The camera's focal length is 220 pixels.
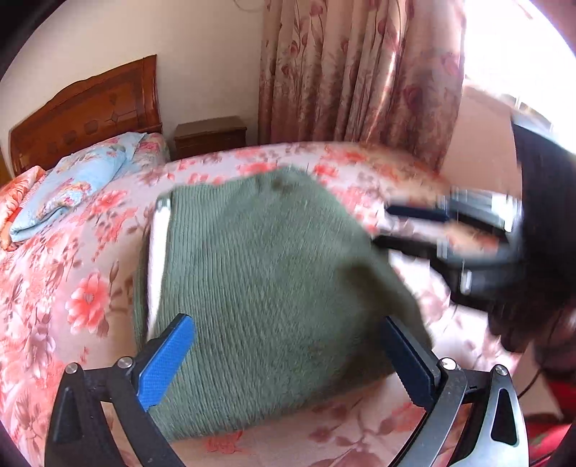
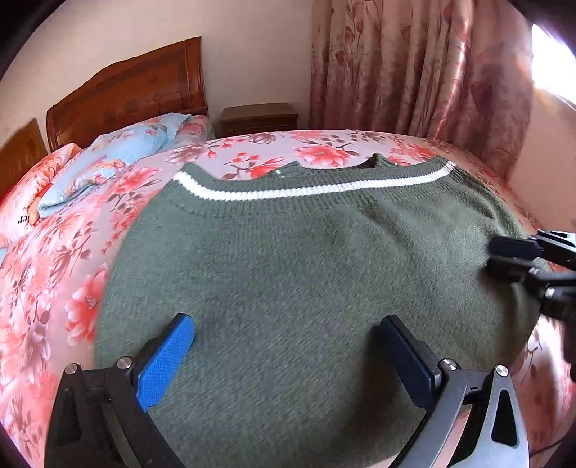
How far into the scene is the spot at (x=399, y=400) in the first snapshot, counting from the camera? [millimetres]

137 mm

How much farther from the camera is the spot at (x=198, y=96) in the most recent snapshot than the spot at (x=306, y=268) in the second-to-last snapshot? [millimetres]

964 mm

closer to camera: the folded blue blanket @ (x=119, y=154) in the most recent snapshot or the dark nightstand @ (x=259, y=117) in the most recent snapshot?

the folded blue blanket

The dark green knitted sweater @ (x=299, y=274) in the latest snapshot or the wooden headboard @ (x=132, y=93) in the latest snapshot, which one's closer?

the dark green knitted sweater

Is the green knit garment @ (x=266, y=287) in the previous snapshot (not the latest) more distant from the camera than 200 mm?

no

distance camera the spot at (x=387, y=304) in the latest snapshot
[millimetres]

113 mm

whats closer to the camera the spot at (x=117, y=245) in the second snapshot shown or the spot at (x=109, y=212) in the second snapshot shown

the spot at (x=117, y=245) in the second snapshot shown

